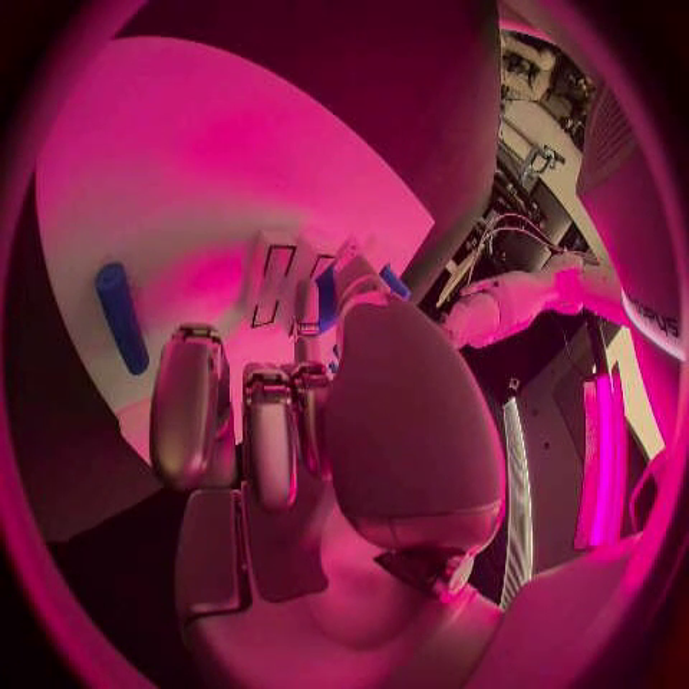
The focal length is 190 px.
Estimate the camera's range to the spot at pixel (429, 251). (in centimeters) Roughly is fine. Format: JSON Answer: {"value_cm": 37}
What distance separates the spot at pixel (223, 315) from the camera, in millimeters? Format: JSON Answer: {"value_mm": 118}
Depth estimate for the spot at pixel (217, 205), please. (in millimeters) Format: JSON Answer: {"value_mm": 73}
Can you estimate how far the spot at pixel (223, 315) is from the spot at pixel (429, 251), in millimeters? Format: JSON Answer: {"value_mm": 396}
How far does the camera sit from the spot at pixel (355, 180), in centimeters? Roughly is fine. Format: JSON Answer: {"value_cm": 12}
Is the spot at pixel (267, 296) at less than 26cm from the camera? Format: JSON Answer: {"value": true}
